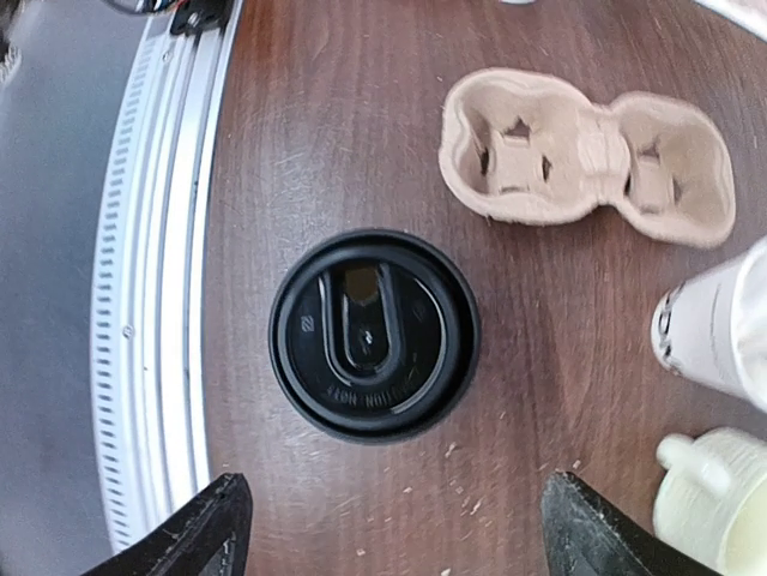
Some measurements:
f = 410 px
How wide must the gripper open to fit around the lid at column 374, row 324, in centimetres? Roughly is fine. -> 8 centimetres
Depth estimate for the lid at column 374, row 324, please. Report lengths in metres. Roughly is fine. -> 0.15 metres
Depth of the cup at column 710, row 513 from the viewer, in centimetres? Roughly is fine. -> 17 centimetres
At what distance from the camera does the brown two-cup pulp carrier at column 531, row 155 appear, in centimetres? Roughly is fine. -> 27 centimetres
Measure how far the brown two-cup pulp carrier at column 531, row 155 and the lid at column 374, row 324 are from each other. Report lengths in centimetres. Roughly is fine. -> 20 centimetres
